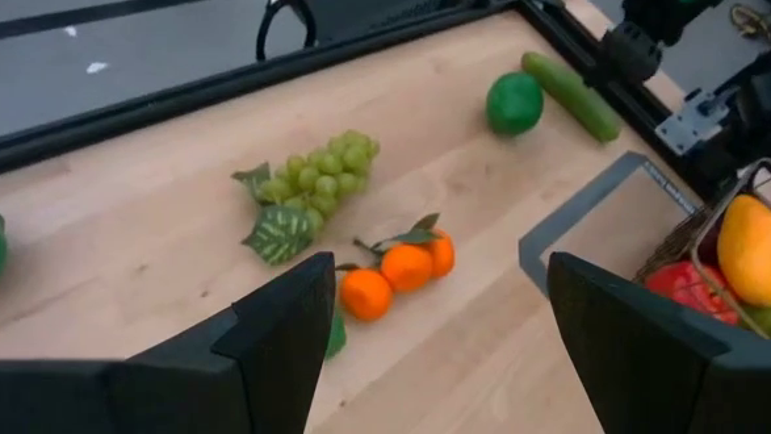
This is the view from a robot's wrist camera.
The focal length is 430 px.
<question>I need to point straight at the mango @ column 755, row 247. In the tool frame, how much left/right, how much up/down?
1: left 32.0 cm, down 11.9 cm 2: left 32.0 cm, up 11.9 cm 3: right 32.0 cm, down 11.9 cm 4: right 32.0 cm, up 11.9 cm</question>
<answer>3</answer>
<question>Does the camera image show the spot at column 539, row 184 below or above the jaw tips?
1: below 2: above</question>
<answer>2</answer>
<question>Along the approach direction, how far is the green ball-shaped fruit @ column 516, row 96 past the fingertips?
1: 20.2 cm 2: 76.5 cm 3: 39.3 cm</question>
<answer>3</answer>
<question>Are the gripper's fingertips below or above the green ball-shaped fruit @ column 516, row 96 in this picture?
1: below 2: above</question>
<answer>1</answer>
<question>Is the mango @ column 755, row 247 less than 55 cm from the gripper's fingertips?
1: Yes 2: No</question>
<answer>1</answer>
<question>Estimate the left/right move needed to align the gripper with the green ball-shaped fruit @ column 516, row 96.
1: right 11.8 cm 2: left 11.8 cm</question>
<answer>1</answer>
